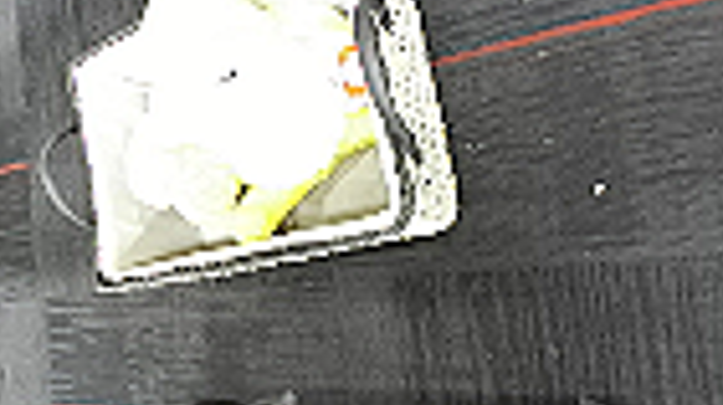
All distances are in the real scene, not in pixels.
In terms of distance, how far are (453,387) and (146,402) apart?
0.508 meters

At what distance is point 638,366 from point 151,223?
57.3cm

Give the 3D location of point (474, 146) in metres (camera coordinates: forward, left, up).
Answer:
(0.515, -0.130, 0.065)

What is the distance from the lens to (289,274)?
0.614m

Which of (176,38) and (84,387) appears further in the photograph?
(84,387)

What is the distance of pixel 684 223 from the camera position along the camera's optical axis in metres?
0.429

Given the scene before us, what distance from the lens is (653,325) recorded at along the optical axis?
0.439 meters

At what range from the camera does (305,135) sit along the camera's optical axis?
0.442 metres

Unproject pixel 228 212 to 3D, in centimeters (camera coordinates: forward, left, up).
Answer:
(48.6, 14.4, -1.1)

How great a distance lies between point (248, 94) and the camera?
1.369 feet

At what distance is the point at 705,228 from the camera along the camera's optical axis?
422mm

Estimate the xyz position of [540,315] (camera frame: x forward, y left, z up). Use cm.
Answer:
(48.3, -19.5, -12.3)

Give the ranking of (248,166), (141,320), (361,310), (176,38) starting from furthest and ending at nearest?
(141,320) → (361,310) → (248,166) → (176,38)

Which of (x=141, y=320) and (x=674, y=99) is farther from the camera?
(x=141, y=320)

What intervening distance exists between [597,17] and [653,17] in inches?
2.02

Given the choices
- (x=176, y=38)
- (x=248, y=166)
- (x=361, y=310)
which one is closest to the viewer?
(x=176, y=38)

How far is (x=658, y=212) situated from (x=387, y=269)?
0.297 meters

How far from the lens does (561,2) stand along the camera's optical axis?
0.477 m

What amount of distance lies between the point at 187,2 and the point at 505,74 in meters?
0.333

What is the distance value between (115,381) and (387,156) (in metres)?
0.667

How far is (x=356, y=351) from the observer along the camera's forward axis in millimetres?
573

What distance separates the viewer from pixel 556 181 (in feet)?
1.566

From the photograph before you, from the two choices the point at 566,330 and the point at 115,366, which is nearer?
the point at 566,330
